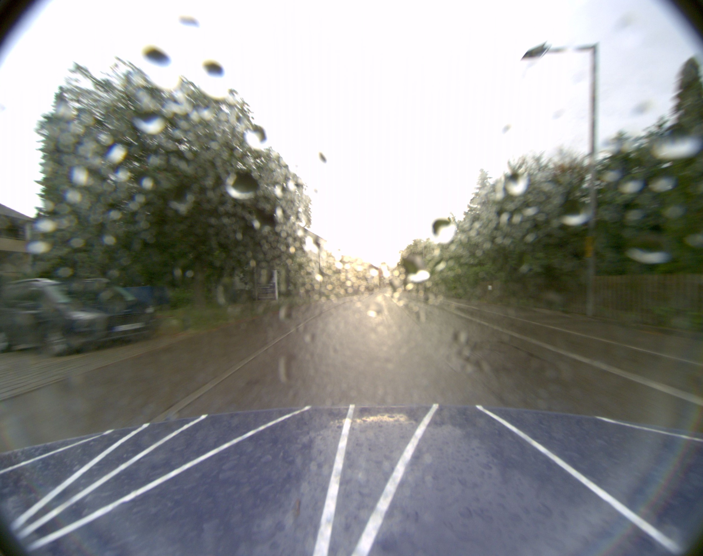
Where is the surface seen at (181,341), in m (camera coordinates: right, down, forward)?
(-4.55, 1.62, 6.55)

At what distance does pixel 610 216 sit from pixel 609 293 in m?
2.36

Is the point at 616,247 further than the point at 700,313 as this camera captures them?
Yes

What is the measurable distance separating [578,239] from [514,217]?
1863 mm

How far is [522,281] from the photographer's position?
10996mm

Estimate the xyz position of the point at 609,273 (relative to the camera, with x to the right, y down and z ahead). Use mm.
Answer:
(7656, -227, 7357)

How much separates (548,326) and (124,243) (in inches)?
554

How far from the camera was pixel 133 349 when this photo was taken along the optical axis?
596 cm

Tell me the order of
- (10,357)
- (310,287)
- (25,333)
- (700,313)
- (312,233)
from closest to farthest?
1. (700,313)
2. (25,333)
3. (10,357)
4. (310,287)
5. (312,233)

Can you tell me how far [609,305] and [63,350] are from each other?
42.9ft

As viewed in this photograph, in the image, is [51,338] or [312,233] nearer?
[51,338]

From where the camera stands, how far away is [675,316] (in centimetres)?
538

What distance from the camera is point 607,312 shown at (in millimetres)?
6852

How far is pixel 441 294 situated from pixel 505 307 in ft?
44.9

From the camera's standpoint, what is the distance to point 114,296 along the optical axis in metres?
6.62

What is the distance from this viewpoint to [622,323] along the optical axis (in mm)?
6402

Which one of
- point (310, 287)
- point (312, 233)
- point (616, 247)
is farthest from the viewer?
point (312, 233)

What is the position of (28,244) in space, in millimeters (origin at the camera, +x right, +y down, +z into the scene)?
(-27776, -3093, 21125)

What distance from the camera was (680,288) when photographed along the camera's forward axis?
17.6 feet

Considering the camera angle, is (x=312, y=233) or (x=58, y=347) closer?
(x=58, y=347)

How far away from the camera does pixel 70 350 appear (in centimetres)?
494

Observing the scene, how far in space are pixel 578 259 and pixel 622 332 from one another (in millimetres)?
2697

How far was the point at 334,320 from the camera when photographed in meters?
10.1
